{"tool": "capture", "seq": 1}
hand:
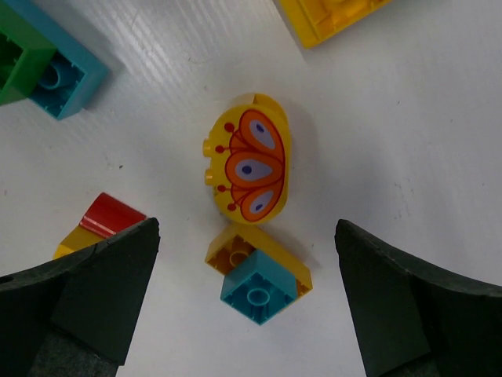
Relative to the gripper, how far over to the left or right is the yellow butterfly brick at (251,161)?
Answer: 0.002 metres to the right
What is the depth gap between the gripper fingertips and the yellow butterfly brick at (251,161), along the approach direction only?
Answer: 0.022 metres
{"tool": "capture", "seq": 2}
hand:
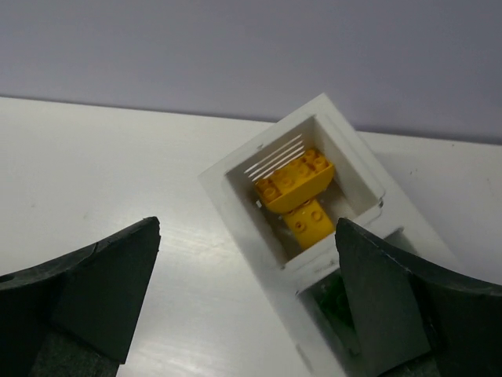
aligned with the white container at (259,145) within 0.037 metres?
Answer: yes
